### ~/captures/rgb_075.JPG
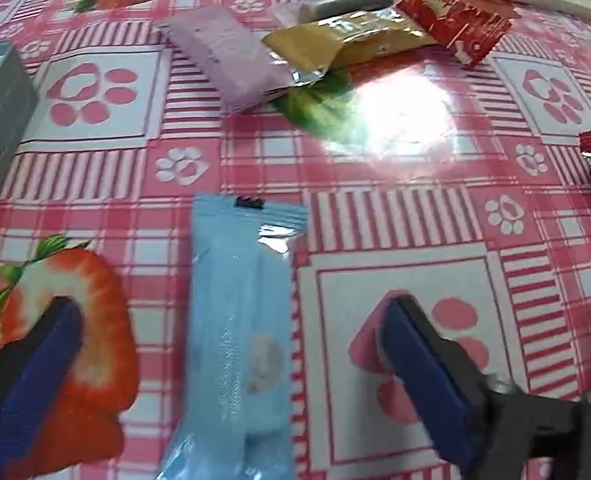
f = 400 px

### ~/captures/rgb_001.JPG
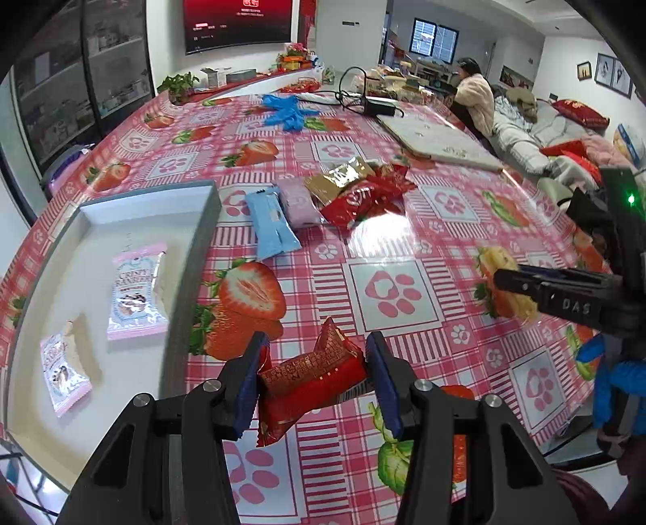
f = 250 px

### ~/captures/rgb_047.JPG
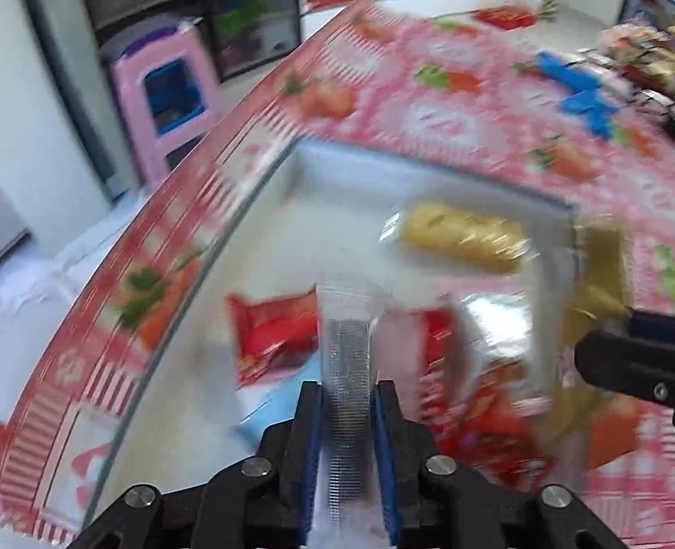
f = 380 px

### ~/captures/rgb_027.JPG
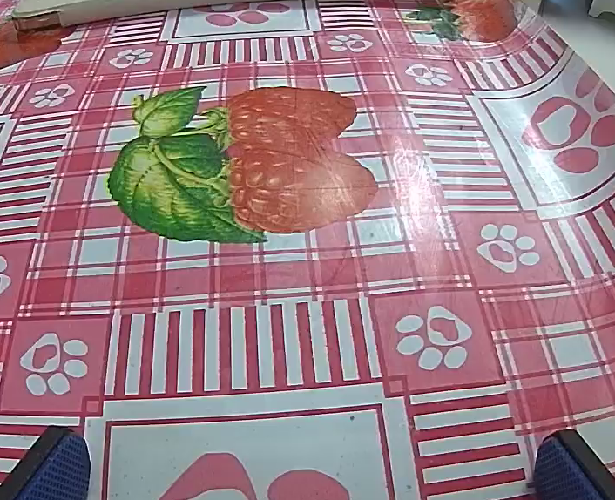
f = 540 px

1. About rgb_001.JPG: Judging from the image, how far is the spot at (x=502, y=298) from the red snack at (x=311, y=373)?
0.202 m
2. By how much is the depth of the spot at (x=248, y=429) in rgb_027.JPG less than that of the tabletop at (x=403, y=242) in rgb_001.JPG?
0.114 m
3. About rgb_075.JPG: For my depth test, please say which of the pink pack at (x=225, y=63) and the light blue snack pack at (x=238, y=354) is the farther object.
The pink pack
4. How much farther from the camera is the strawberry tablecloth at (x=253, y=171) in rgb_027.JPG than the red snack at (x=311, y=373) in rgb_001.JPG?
0.073 m
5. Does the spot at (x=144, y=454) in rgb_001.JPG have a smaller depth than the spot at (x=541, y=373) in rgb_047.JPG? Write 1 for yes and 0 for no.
1
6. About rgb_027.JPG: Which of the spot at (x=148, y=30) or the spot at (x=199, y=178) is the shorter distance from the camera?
The spot at (x=199, y=178)
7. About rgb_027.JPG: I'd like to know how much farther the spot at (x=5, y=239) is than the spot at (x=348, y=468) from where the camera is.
0.041 m
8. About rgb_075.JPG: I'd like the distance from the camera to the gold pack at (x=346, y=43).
0.168 m
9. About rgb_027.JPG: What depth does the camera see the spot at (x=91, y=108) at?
0.193 m
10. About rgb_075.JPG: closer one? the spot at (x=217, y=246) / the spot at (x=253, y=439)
The spot at (x=253, y=439)
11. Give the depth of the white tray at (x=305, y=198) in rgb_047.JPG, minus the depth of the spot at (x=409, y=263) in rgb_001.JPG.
0.056 m
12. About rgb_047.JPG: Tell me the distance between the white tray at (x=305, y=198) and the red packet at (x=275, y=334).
0.126 m
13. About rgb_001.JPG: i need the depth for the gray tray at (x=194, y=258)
0.170 m
